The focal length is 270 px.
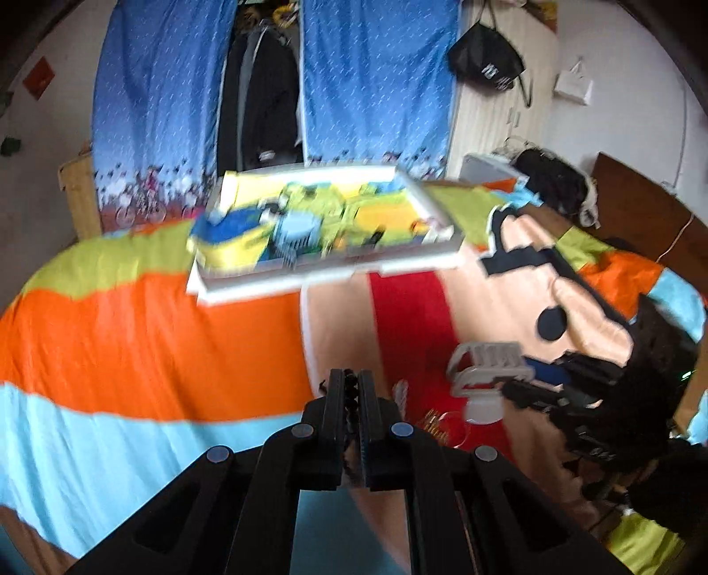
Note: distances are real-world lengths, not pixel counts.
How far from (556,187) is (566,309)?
0.793 m

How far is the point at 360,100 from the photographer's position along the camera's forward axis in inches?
34.72

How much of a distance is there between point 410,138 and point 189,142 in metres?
0.919

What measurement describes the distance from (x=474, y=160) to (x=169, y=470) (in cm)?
148.3

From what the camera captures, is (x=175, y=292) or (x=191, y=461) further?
(x=175, y=292)

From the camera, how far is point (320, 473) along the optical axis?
6.9 centimetres

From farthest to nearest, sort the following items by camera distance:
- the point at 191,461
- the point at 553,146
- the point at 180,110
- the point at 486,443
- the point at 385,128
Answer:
the point at 553,146, the point at 385,128, the point at 180,110, the point at 486,443, the point at 191,461

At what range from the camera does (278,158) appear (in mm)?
1061

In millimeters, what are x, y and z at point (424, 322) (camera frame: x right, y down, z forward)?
(90, 17, 322)

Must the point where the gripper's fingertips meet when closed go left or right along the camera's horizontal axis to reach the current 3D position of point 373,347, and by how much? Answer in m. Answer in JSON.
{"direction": "right", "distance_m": 0.027}

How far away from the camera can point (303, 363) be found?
0.936ft

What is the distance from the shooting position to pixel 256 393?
261mm

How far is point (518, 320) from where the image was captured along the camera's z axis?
370mm

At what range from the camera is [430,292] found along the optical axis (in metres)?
0.337

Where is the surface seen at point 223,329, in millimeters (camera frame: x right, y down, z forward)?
(-143, 24, 283)

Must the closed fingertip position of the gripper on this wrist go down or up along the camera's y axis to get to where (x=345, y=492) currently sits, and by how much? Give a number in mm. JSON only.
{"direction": "down", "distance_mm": 142}

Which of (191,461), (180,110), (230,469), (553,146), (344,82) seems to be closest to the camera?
(230,469)

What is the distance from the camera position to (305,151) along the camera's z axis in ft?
3.188

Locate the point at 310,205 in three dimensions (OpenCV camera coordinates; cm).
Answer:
(-6.4, -16.7, 41.7)

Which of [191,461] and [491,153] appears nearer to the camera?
[191,461]

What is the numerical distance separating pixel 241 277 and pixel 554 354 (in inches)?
18.97

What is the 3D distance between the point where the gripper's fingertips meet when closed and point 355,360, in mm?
169

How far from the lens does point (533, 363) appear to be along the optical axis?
0.601ft

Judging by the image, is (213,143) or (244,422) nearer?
(244,422)

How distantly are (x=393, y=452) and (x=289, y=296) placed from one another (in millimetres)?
256

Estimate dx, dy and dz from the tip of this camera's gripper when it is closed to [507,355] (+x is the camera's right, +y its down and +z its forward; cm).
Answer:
(12.4, 0.3, 5.7)

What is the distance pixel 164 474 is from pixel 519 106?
181.7cm
